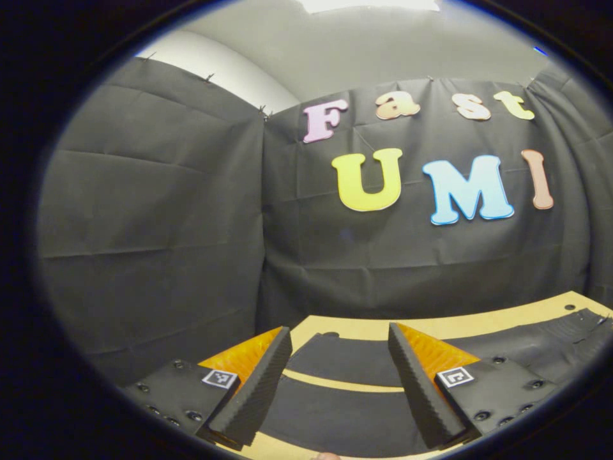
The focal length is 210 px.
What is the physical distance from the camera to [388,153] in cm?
56.7

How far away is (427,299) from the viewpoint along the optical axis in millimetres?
483

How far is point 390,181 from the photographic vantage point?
1.851ft

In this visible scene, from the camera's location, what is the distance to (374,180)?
59.0 cm

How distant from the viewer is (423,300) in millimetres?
489
